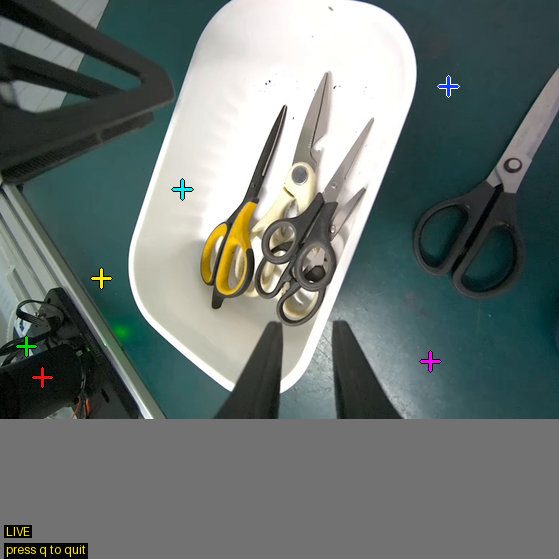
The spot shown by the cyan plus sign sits 8.3 inches from the camera.
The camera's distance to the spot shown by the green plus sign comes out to 12.3 inches.
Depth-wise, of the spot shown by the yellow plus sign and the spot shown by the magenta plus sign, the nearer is the spot shown by the magenta plus sign.
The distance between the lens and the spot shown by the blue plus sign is 7.1 inches.
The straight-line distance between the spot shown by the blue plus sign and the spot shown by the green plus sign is 20.9 inches.
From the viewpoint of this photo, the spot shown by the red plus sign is 10.1 inches away.
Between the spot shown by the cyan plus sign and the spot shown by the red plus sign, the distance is 9.4 inches.
